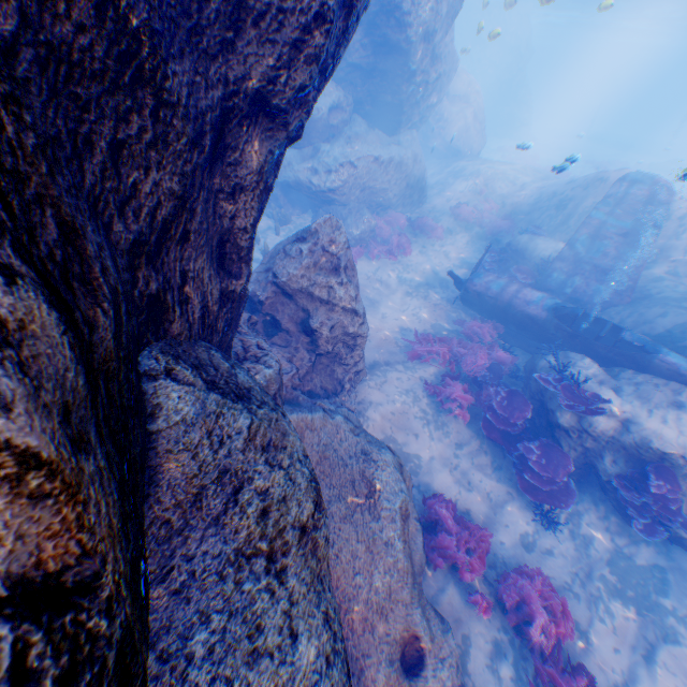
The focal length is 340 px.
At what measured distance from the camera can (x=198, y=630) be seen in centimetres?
196

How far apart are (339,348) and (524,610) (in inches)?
233

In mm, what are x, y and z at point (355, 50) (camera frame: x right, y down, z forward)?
(490, -11616, 13641)

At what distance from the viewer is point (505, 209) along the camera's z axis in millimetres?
17734

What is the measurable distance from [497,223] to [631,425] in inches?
471

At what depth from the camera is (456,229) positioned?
17609mm

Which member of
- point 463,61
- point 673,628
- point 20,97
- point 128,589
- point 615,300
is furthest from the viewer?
point 463,61

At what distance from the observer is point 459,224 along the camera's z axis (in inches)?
700

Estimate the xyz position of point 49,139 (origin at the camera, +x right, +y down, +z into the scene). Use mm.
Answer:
(-1332, -928, 1559)

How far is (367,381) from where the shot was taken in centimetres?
937

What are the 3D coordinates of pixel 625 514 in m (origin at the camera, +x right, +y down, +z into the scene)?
(6.35, 3.86, 7.74)

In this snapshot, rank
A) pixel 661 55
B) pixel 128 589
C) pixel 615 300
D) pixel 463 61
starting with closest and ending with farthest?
pixel 128 589, pixel 615 300, pixel 463 61, pixel 661 55

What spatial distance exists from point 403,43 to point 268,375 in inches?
569

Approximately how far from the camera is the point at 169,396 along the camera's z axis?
2406 mm

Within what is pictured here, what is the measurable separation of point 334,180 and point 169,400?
43.9ft

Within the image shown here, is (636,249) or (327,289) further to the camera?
(636,249)

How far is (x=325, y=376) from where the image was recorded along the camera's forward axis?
8.12 m

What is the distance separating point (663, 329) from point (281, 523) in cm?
1170

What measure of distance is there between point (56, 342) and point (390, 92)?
706 inches

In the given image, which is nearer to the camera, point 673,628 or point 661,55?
point 673,628

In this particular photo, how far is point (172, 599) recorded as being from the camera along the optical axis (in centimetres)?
202

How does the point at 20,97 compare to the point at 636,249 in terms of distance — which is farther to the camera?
the point at 636,249

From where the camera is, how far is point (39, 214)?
50.2 inches
